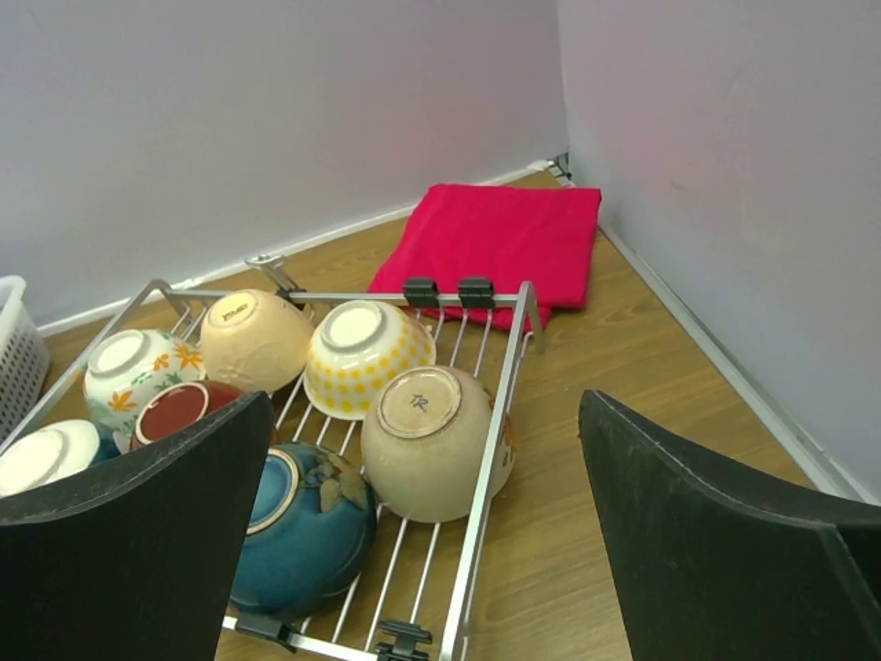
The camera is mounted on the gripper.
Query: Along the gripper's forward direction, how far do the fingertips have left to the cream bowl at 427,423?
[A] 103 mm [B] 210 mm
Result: [A] 103 mm
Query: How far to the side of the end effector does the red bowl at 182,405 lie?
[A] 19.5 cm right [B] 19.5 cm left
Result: [B] 19.5 cm left
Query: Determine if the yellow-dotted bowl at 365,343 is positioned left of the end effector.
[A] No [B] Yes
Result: [B] Yes
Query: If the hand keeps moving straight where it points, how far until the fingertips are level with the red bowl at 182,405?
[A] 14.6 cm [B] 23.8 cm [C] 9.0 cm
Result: [A] 14.6 cm
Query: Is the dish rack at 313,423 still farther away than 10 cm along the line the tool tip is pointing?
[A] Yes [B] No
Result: [A] Yes
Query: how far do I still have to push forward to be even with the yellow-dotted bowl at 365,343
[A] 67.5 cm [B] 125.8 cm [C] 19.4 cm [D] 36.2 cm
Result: [C] 19.4 cm
